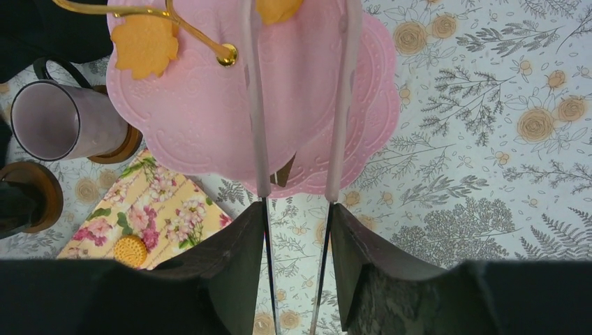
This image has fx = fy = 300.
Ignoring sideways offset, the yellow rose-printed tray at x=155, y=207 is ahead of the fingertips along the gripper's pointing direction by 15 cm.
The yellow rose-printed tray at x=155, y=207 is positioned to the gripper's left.
